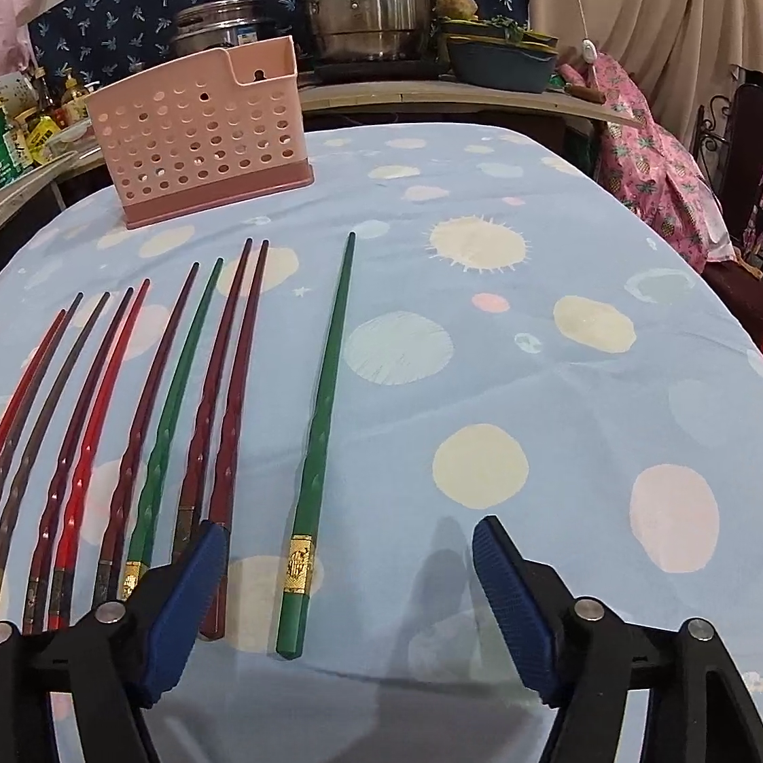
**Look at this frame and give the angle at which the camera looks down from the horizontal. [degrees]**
48

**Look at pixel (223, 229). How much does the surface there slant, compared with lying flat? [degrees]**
0

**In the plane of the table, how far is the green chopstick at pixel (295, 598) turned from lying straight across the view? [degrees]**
86

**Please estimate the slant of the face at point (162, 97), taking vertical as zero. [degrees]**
0

